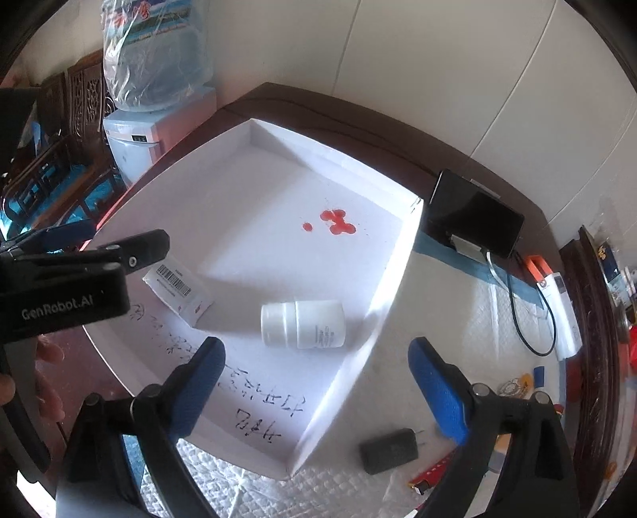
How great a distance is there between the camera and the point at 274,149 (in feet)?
0.889

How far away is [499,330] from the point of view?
223 millimetres

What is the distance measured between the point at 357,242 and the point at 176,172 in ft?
0.594

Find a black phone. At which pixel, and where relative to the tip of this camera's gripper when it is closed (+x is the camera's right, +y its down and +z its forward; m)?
(473,215), offset (0.186, -0.100, 0.115)

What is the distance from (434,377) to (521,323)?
0.907ft

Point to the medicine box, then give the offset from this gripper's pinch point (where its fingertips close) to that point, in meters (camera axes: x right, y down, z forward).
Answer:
(179, 289), offset (-0.092, -0.023, 0.015)

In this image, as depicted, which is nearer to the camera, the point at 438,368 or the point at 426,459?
the point at 438,368

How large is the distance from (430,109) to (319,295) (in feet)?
1.606

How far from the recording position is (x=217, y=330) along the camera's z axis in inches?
6.13

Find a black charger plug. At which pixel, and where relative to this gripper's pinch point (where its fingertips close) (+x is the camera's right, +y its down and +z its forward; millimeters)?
[390, 450], offset (53, 97, 9)

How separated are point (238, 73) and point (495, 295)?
676mm

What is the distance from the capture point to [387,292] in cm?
18.1

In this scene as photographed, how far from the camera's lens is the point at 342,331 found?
154 millimetres

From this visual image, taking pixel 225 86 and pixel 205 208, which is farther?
pixel 225 86

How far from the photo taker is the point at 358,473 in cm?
12.9

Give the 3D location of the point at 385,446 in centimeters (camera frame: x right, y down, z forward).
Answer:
(5.0, 13.0, 13.9)

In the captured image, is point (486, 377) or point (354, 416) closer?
point (354, 416)

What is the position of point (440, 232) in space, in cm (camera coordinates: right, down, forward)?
(14.8, -4.3, 26.4)

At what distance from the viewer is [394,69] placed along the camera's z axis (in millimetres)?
357

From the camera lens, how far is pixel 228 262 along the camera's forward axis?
186 millimetres

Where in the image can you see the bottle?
(302, 324)
